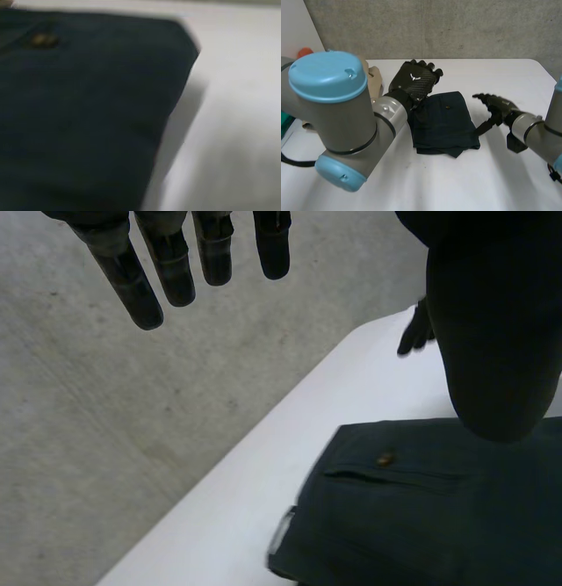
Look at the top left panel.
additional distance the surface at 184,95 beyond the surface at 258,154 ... 83 mm
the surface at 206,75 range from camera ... 360 mm
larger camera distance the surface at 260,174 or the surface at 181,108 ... the surface at 181,108
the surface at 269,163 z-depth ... 232 mm
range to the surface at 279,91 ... 323 mm
